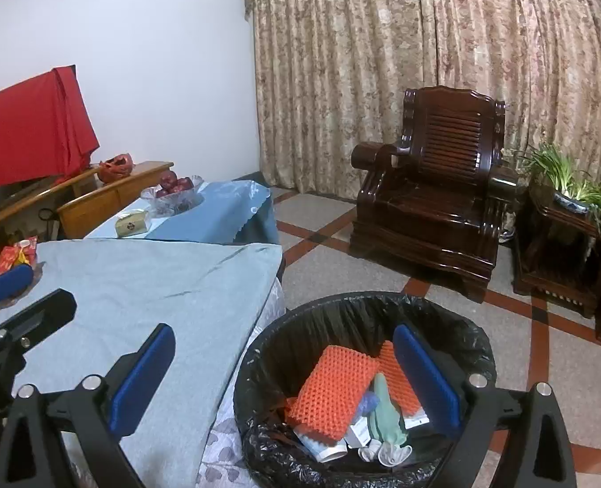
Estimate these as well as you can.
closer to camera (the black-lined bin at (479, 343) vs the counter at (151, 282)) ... The black-lined bin
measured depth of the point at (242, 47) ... 2.17 meters
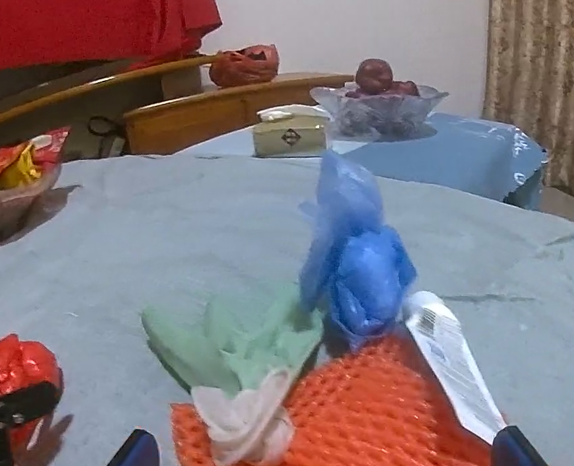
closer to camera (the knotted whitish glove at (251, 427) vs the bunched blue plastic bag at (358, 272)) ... The knotted whitish glove
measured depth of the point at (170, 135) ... 1.31 meters
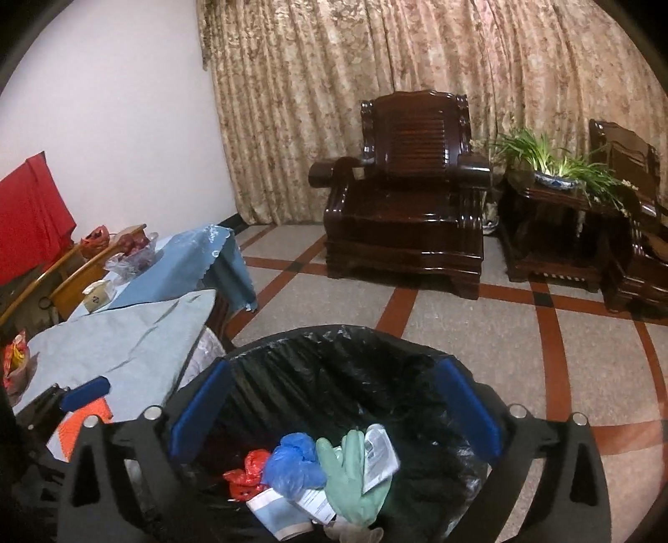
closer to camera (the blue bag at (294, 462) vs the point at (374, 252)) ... The blue bag at (294, 462)
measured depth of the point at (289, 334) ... 0.33 meters
